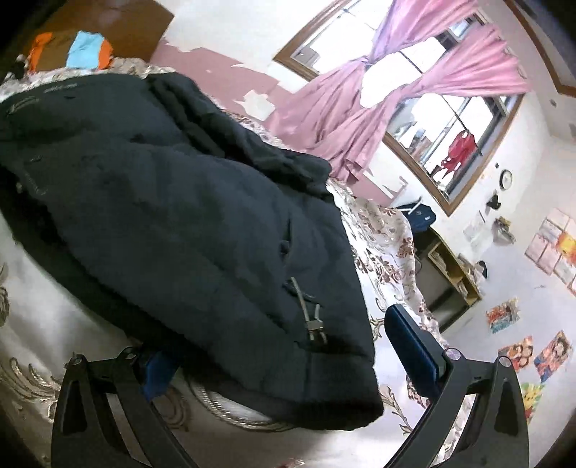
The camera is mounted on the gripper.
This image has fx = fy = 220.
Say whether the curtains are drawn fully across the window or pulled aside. Pulled aside
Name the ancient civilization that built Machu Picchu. The Inca
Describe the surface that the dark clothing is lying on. It is lying on a bed with a pale, patterned cover.
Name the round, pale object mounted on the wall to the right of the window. It looks like a small wall clock.
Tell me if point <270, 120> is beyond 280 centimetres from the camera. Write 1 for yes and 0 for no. 0
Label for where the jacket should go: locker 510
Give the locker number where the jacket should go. 510
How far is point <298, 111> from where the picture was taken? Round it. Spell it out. one hundred eighteen centimetres
